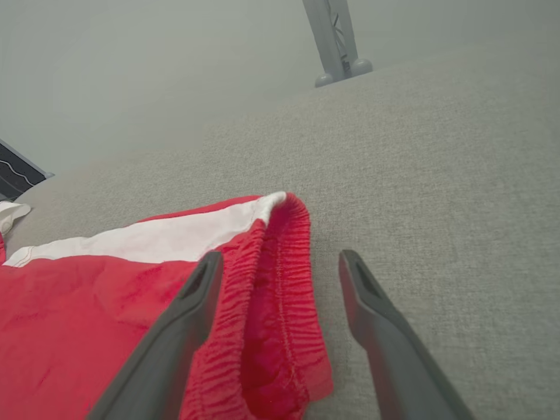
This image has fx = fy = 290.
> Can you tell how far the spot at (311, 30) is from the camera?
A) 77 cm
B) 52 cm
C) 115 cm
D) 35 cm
B
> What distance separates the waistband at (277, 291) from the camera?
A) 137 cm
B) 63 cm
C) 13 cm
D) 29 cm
C
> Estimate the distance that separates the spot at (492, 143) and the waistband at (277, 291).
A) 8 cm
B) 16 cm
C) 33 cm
B
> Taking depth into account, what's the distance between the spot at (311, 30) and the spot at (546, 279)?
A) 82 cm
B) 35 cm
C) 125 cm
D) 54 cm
D
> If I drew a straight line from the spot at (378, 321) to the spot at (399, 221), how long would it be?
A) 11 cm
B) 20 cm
A
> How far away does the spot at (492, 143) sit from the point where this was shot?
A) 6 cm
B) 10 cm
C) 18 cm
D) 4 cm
C
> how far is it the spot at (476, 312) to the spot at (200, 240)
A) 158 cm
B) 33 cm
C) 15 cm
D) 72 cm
C
